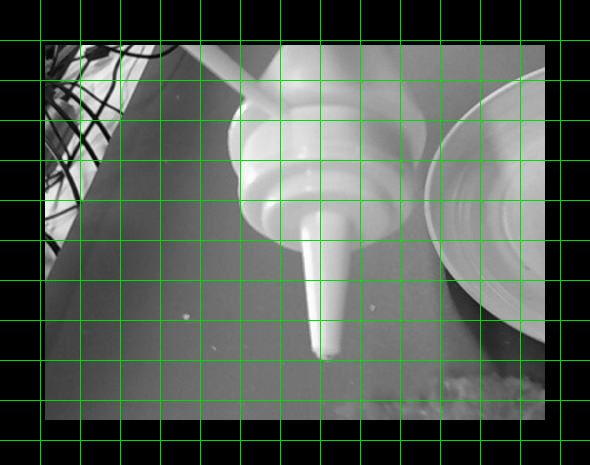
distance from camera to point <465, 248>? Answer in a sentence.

Point <465, 248> sits 0.275 meters from the camera.

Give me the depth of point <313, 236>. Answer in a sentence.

The estimated depth of point <313, 236> from the camera is 0.110 meters.

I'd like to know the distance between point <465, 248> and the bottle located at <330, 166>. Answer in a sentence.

The vector from point <465, 248> to the bottle located at <330, 166> has a length of 0.192 meters.

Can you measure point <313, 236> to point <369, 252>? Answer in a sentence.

The vector from point <313, 236> to point <369, 252> has a length of 0.211 meters.

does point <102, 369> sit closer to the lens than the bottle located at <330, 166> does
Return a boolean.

false

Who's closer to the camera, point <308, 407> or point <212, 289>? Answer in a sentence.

Looking at point <308, 407> and point <212, 289>, the camera sits closer to point <308, 407>.

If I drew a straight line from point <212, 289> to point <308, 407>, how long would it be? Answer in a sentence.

A string stretched from point <212, 289> to point <308, 407> would measure 0.113 meters.

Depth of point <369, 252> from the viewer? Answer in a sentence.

Point <369, 252> sits 0.316 meters from the camera.

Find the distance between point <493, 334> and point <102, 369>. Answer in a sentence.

The Euclidean distance from point <493, 334> to point <102, 369> measures 0.248 meters.

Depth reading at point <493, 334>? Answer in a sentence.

Point <493, 334> is at a depth of 0.256 meters.

